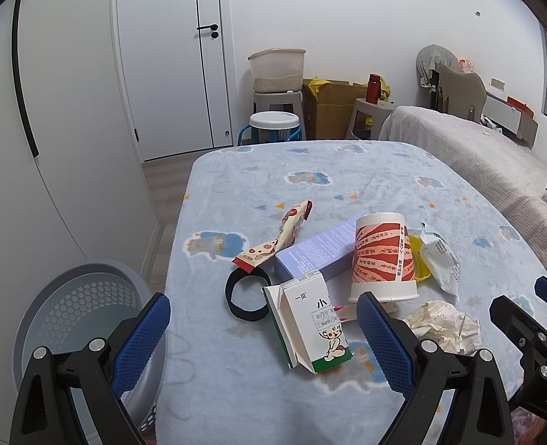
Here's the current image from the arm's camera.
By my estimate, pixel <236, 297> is ten inches from the camera.
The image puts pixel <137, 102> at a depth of fifty-six inches.
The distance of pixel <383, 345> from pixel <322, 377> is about five inches.
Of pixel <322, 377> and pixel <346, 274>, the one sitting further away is pixel <346, 274>.
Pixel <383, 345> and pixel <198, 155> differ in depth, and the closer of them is pixel <383, 345>.
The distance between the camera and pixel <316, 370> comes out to six inches.
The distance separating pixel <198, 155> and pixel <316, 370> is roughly seventy-two inches.
